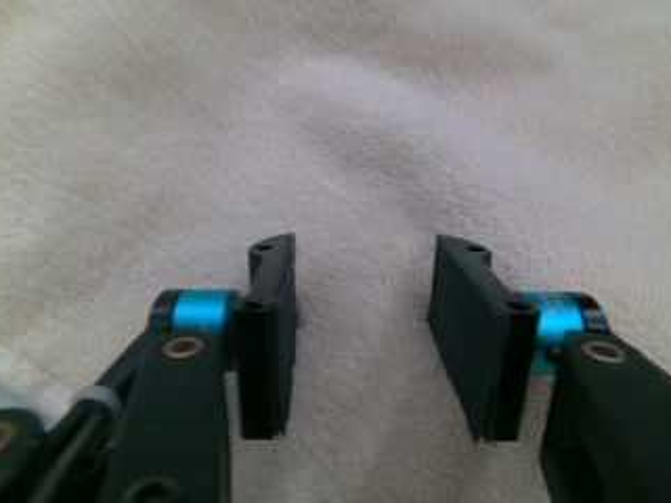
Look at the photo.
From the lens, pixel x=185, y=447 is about 5.3 centimeters away.
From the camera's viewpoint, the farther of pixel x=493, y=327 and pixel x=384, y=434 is pixel x=384, y=434.
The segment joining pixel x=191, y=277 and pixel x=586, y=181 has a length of 13.0 centimeters.
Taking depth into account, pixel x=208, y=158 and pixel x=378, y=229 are 5.9 centimeters apart.
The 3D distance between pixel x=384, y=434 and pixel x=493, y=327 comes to 5.7 centimeters.
